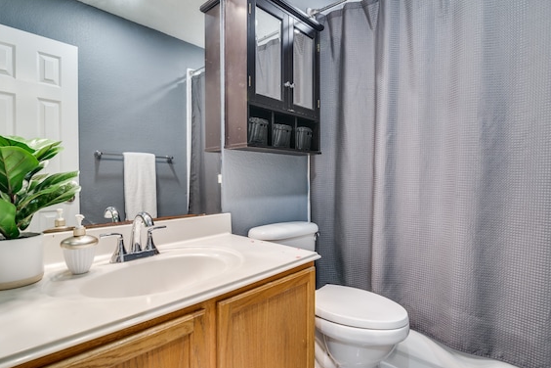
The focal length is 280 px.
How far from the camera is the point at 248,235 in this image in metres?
1.40

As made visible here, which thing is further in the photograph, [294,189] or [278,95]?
[294,189]

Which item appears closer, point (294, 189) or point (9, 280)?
point (9, 280)

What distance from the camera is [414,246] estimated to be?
140cm

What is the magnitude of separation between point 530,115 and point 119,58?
161cm

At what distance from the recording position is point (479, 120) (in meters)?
1.22

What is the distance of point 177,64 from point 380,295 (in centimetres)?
149

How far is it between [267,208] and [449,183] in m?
0.91

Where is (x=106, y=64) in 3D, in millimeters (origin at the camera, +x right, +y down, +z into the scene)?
(-601, -426, 1012)

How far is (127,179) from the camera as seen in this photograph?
1059 millimetres

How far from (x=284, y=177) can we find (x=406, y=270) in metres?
0.82

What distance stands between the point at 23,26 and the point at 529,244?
6.32 feet

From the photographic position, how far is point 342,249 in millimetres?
1660

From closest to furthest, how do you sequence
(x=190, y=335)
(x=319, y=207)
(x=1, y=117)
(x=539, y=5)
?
(x=190, y=335) < (x=1, y=117) < (x=539, y=5) < (x=319, y=207)

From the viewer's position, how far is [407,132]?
4.66ft

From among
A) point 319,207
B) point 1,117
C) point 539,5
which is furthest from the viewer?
point 319,207

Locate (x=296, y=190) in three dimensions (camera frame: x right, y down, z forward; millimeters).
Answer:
(133, 41, 1777)

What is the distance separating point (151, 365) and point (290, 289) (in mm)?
449

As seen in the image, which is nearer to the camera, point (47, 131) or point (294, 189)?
point (47, 131)

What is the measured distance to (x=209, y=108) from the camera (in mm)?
1325

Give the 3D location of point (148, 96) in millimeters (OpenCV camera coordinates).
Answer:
(-497, -343, 1114)

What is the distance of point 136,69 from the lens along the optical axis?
1080mm

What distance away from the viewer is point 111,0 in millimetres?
1034
